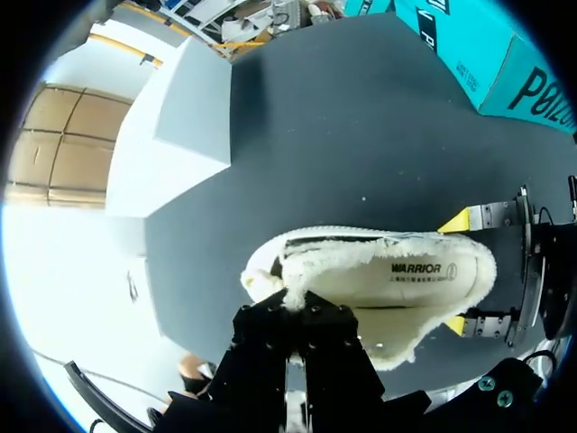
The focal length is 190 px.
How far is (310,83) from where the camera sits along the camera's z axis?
9.12 inches

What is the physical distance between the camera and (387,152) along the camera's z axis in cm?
18.8

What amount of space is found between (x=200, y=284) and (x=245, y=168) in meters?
0.224

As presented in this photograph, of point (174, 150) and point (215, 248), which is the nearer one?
point (174, 150)

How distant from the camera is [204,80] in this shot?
0.236 m

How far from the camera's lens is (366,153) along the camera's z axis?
0.198 metres

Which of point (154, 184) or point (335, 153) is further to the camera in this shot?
point (154, 184)

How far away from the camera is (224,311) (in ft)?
0.923

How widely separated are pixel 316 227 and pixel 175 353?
162.9 centimetres

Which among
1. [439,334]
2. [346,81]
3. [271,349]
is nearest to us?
[271,349]

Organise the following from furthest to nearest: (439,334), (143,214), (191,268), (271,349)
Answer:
(143,214) → (191,268) → (439,334) → (271,349)

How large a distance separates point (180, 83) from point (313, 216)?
10.96 inches

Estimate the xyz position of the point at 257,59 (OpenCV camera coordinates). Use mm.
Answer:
(-75, -338, 284)

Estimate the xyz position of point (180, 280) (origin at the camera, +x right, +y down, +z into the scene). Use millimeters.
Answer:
(-241, 127, 342)

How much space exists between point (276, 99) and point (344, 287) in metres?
0.280

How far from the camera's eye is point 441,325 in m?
0.146

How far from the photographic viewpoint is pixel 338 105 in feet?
0.700

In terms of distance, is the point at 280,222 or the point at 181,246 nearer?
the point at 280,222

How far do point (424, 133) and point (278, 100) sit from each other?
215mm

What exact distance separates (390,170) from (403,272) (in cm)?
11.1

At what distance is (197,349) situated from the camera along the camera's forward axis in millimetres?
325

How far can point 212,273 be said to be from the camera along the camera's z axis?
0.295 meters

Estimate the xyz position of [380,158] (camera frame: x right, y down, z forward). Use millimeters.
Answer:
(99, -71, 191)
